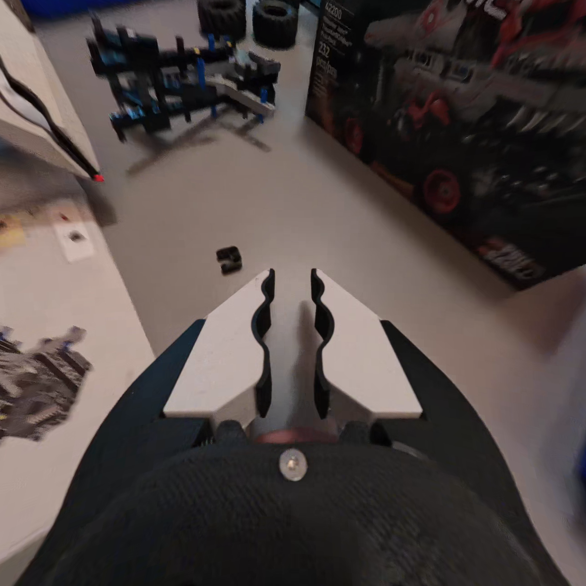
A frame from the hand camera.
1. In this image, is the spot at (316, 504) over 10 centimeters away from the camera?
no
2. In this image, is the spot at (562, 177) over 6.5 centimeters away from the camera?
yes
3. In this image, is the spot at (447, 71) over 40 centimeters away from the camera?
no
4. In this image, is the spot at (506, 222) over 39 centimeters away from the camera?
no
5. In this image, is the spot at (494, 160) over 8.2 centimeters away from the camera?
yes
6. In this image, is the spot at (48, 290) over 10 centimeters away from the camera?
yes
